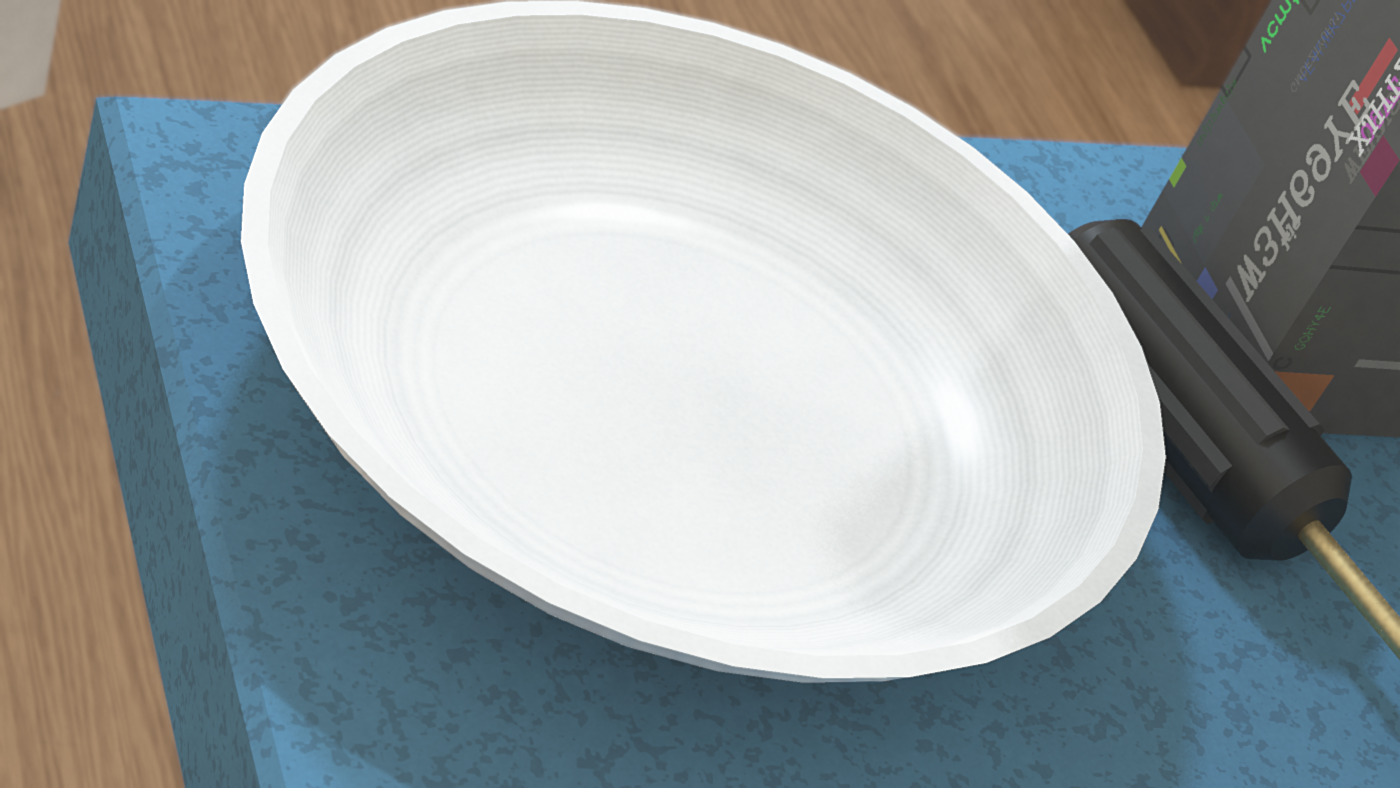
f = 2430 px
[request] What's the range from the camera to the screwdriver seen at (1231, 418)? Tell me briefly.
[reply] Close to 31.9 cm.
[request] Judge whether the spot at pixel (1094, 257) lies more than 80 cm away from the camera.
[reply] No.
[request] Roughly how far is the spot at pixel (947, 581) from the bowl seen at (701, 342) in the actual scene? Tell me briefly.
[reply] ~4.8 cm
[request] Does the bowl seen at (701, 342) lie beyond 50 cm of the camera?
[reply] No.
[request] Let me know the depth of the spot at pixel (1083, 270). Tell me briefly.
[reply] Approximately 32.2 cm.
[request] Is the spot at pixel (947, 581) nearer the camera than the spot at pixel (1243, 34) is?
[reply] Yes.
[request] Does the spot at pixel (686, 10) lie beyond 200 cm of the camera?
[reply] No.
